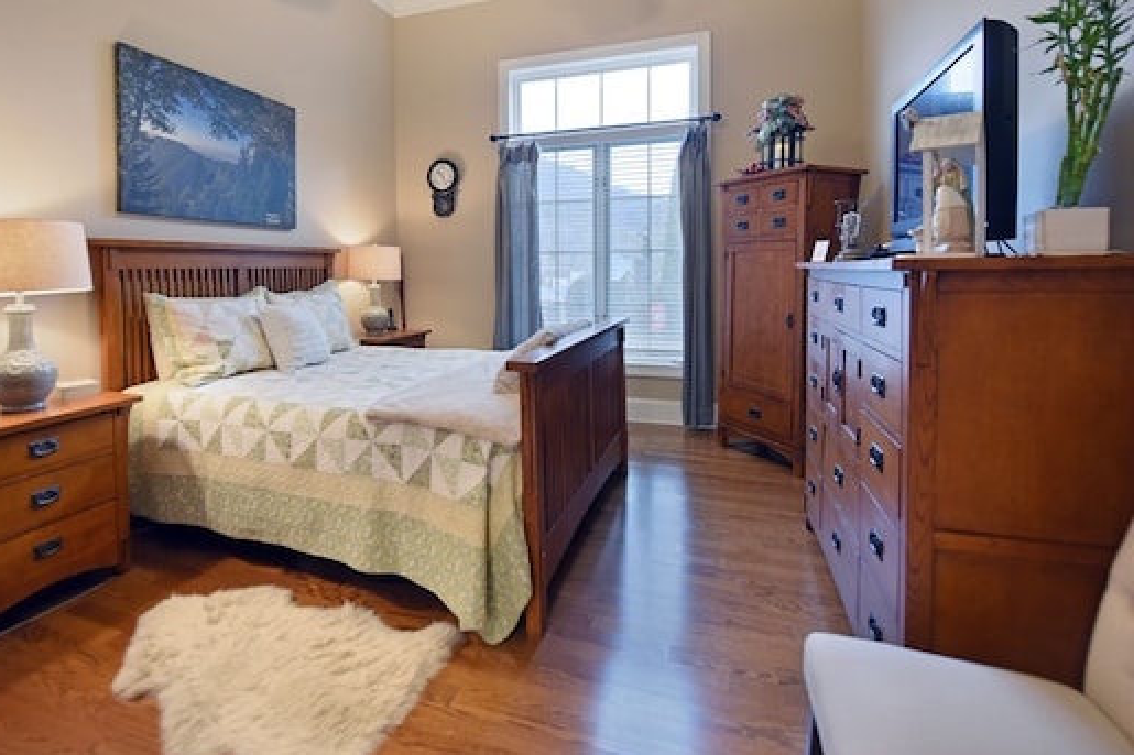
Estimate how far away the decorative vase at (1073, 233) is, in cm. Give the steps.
Edge pixels: (1027, 231), (1110, 230)
Actual span ≈ 17.2 cm
Apparent span = √((1110 − 1027)² + (231 − 230)²) = 83 px
Focal length ≈ 560 px
Distance from the camera = focal length × actual span / apparent span = 560 × 17.2 / 83 = 116.0 cm
